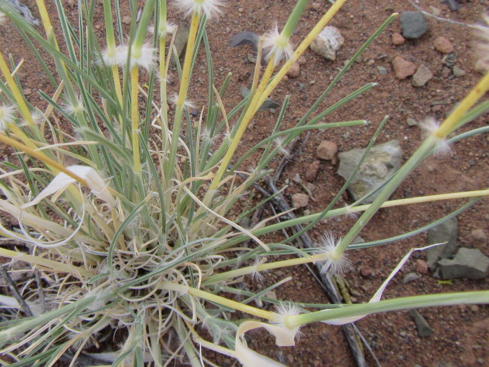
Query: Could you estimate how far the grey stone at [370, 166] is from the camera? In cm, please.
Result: 29.3cm
